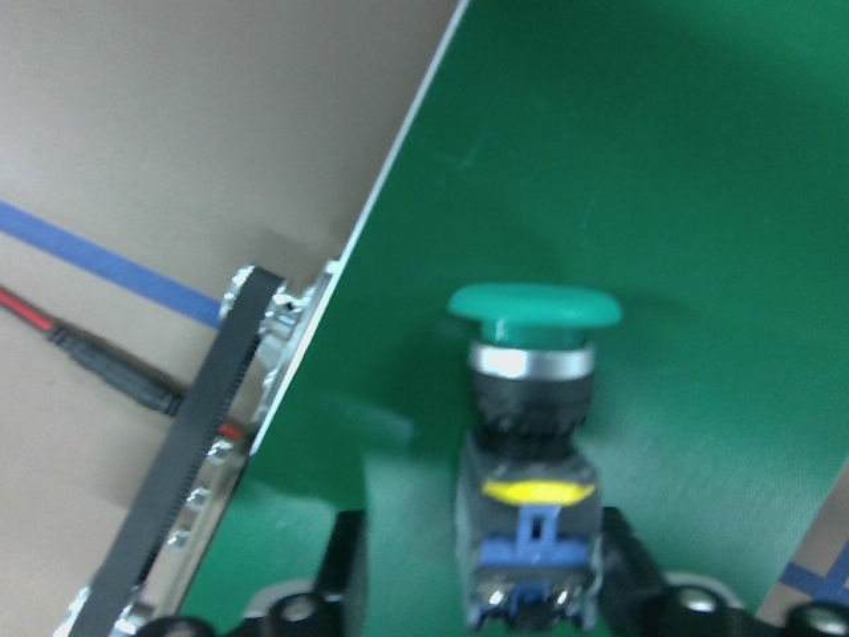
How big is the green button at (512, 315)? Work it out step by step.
True span ~ 4.2 cm
Opposite edges: (449, 312), (618, 320)
Span in pixels = sqrt((618 - 449)**2 + (320 - 312)**2) = 169 px
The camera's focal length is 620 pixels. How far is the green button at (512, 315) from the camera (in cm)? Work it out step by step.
Distance from the camera = focal length * true span / span in pixels = 620 * 4.2 / 169 = 15.4 cm
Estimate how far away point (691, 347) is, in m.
0.164
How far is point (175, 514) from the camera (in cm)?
17.5
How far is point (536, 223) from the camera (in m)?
0.157
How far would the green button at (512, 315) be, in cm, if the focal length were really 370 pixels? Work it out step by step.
Distance from the camera = focal length * true span / span in pixels = 370 * 4.2 / 169 = 9.2 cm
